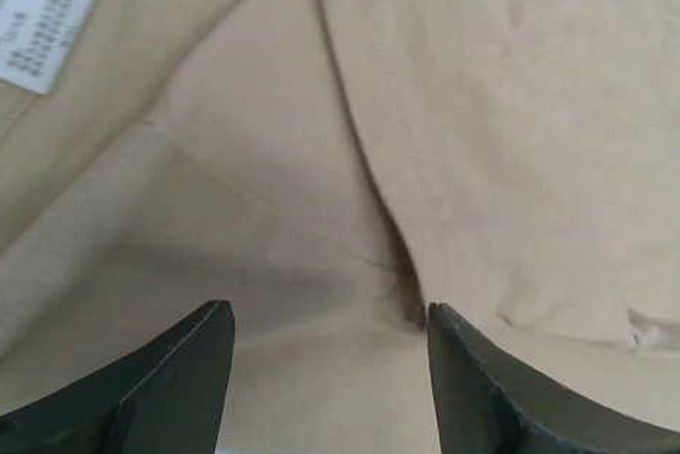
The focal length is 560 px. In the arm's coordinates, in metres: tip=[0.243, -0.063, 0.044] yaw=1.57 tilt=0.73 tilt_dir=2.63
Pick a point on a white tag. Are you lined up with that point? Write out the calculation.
White tag: pixel (2, 7)
Going straight down, the gripper lands at: (284, 272)
Gap right in the picture ≈ -0.070 m
Gap up in the picture ≈ 0.076 m
Picture right, in the arm's axes = (cos(yaw), sin(yaw)) = (cos(1.57), sin(1.57)) = (0.001, 1.000)
Picture up, in the arm's axes = (-sin(yaw), cos(yaw)) = (-1.000, 0.001)
Move = gap right · picture right + gap up · picture up = -0.070 · (0.001, 1.000) + 0.076 · (-1.000, 0.001) = (-0.076, -0.070) m
Goal = tip + move = (0.243, -0.063) + (-0.076, -0.070) = (0.167, -0.133) m
Distance to move = √((-0.076)² + (-0.070)²) = 0.103 m
Lined up (within 0.02 m)? 0.103 ≥ 0.02, so no
